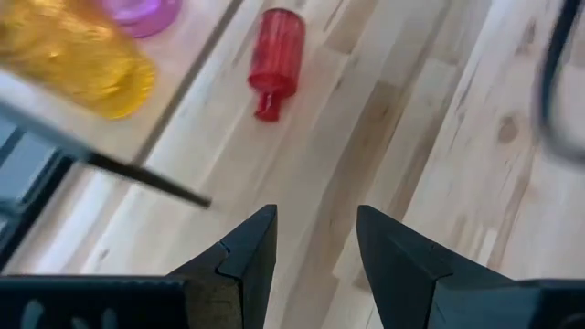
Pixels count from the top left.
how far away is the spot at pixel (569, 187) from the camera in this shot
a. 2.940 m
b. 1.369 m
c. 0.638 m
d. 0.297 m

d

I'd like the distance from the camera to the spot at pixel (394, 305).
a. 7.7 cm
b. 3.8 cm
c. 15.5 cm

a

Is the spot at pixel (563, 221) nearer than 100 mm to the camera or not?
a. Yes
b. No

b

